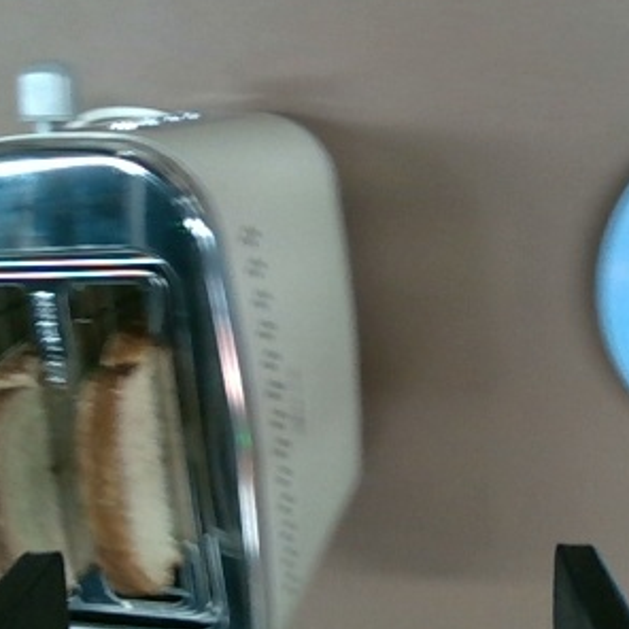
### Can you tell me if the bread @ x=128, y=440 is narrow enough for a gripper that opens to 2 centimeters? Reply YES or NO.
NO.

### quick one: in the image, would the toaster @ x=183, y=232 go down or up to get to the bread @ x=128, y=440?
down

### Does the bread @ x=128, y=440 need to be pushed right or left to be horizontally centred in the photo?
right

